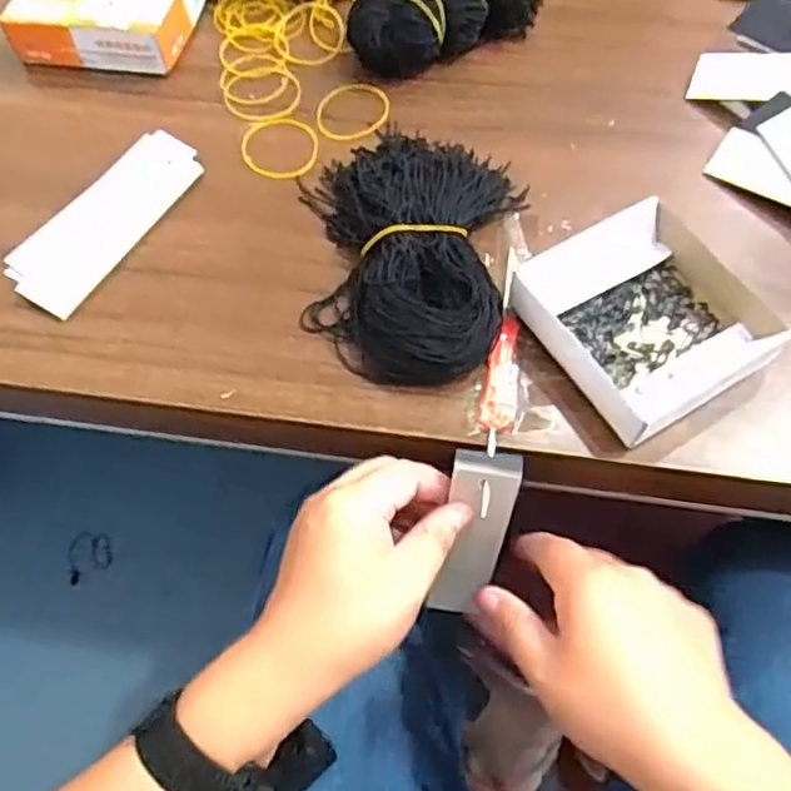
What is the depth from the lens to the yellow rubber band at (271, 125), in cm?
46.4
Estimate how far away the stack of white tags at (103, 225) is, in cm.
44.1
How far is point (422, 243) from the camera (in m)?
0.393
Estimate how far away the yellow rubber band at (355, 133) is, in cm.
47.6
